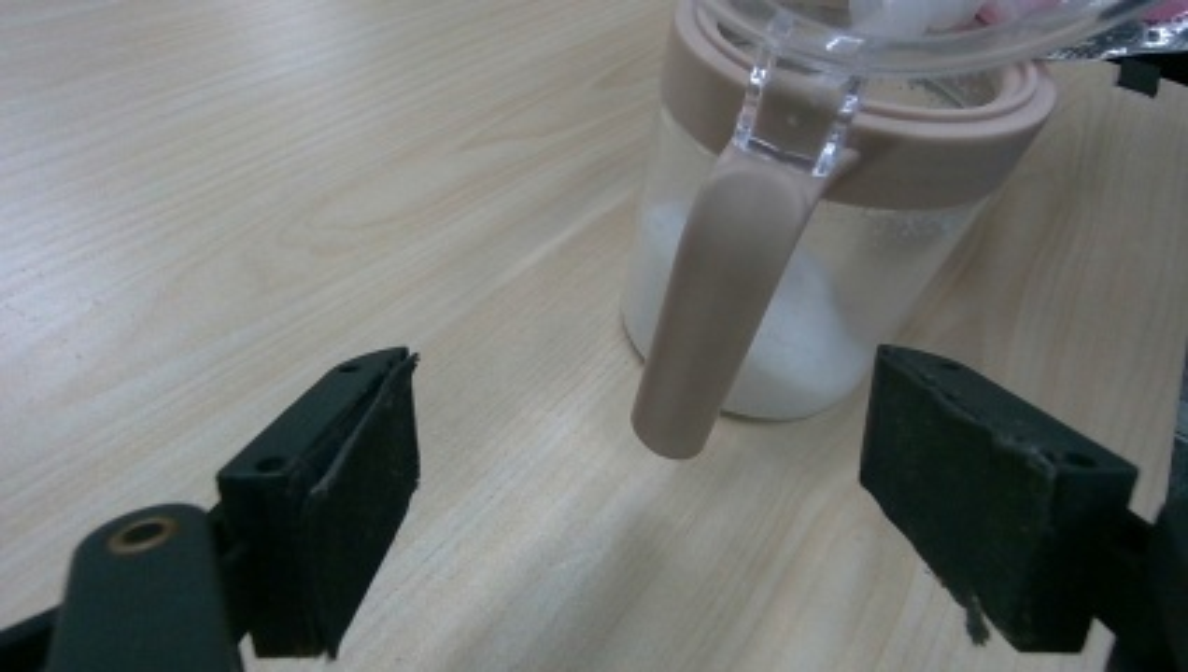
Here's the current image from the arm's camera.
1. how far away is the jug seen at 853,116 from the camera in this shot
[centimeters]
The camera is 9.6 cm from the jug seen at 853,116.
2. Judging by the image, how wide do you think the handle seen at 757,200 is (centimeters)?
roughly 1.7 cm
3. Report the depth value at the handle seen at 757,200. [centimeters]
I'd say 9.5 cm.
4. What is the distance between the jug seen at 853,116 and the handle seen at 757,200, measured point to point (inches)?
That's roughly 0.8 in.
